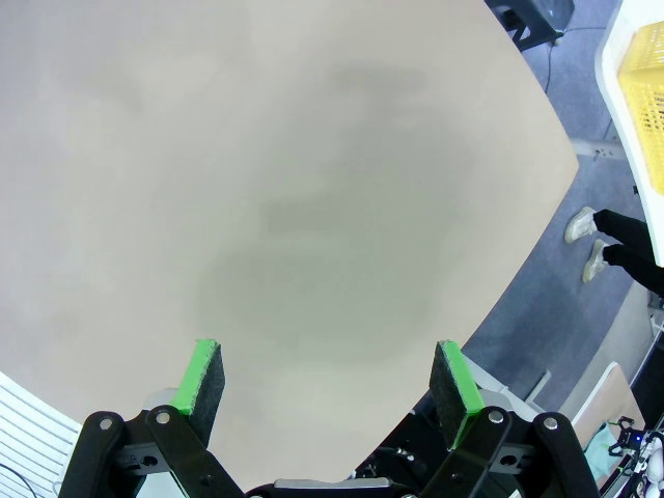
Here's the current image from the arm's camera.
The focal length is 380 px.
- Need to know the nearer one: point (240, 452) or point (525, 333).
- Point (240, 452), by the look of it.
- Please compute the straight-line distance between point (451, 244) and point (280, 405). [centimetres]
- Close to 23.9 centimetres.
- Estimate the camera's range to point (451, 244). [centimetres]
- Roughly 37.6 centimetres from the viewpoint.
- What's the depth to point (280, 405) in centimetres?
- Roughly 35.3 centimetres.
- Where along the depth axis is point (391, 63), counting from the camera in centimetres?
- It's roughly 30.4 centimetres from the lens.
